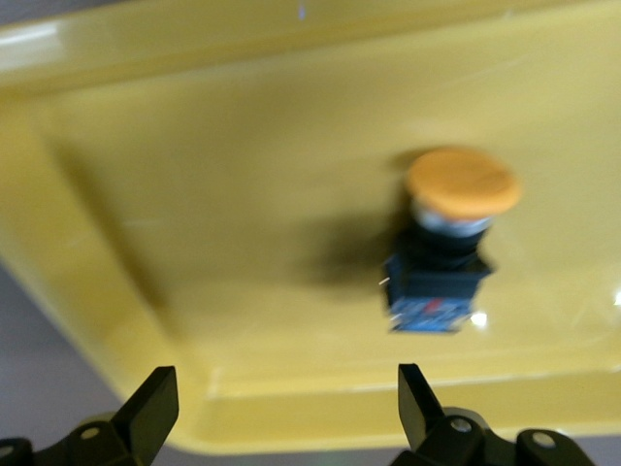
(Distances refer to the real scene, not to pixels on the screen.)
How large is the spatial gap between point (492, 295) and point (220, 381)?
0.597 ft

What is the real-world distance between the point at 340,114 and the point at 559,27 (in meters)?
0.077

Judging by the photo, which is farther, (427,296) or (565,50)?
(427,296)

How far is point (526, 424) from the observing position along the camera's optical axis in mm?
233

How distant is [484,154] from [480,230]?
31 millimetres

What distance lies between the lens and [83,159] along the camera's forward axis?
0.155 metres

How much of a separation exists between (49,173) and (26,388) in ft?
0.644

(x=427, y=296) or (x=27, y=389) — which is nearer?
(x=427, y=296)

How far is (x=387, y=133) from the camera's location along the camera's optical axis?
0.146 m

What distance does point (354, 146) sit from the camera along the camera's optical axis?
150 millimetres

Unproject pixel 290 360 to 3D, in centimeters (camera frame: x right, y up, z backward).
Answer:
(-1.4, -8.1, -24.0)

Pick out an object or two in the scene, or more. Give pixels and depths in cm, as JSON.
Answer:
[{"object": "yellow tray", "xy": [146, 194], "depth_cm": 16.5}, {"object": "orange-capped button", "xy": [449, 248], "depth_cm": 14.4}]

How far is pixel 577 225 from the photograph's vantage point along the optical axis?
17.1 centimetres

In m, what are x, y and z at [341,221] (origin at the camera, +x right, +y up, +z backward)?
(0.013, 0.006, -0.172)

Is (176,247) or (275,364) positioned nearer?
(176,247)

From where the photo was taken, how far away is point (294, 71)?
5.23 inches

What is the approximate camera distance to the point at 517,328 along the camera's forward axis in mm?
216

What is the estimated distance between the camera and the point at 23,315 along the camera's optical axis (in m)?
0.215
